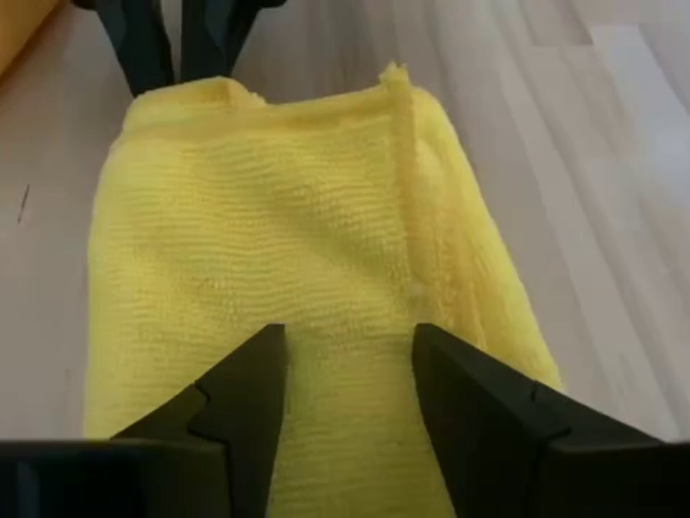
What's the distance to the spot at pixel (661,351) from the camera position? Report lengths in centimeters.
I'd say 13.3 centimeters.

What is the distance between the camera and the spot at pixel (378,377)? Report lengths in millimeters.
The camera is 107 millimeters from the spot at pixel (378,377).

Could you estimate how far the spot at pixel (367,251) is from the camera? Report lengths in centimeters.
Depth: 11.3 centimeters.

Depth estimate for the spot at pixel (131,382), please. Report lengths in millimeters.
Approximately 102 millimeters.

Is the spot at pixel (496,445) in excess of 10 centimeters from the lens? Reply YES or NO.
NO

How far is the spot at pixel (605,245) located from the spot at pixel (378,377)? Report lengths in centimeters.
I'd say 8.9 centimeters.

